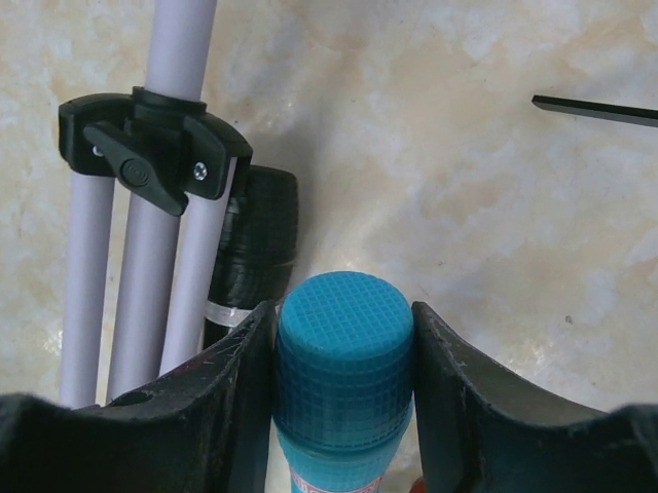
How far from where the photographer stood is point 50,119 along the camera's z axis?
26.2 cm

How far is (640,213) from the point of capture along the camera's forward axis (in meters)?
0.183

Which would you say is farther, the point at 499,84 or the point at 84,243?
the point at 499,84

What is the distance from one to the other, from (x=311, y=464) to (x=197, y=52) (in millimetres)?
138

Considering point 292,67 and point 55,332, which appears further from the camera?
point 55,332

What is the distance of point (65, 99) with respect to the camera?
258mm

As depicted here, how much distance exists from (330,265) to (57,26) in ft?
0.657

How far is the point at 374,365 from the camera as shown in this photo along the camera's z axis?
0.365 feet

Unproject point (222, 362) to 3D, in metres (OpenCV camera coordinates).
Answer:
(-0.022, 0.024, 0.094)

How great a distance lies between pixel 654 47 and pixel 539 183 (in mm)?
70

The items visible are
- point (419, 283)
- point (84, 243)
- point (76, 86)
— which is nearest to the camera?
point (84, 243)

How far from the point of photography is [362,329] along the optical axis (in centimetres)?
11.8

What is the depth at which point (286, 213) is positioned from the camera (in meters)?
0.199

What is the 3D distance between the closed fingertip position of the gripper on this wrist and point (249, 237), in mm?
66

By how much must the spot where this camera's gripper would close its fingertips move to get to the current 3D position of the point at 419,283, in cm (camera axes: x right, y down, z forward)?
(3.8, -0.3, 6.6)

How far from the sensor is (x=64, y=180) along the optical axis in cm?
26.5

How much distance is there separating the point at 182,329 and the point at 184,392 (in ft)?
0.358

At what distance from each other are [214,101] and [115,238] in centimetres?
9.8

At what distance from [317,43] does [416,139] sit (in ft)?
0.218

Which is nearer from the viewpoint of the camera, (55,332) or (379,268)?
(379,268)

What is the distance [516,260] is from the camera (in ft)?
0.656

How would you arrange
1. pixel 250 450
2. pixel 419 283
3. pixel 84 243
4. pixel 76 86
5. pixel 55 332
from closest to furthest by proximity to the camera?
pixel 250 450 → pixel 84 243 → pixel 419 283 → pixel 76 86 → pixel 55 332

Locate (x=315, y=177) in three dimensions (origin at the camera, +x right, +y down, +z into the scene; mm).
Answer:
(-6, -34, 223)

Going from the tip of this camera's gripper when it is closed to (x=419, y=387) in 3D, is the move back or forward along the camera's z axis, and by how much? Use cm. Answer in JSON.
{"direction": "back", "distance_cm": 3.1}

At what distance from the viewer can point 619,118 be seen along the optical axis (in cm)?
15.8

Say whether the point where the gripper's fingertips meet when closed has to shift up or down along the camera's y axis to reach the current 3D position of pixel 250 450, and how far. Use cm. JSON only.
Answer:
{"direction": "down", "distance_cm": 2.1}

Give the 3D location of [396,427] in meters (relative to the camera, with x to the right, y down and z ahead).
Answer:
(0.019, 0.051, 0.122)
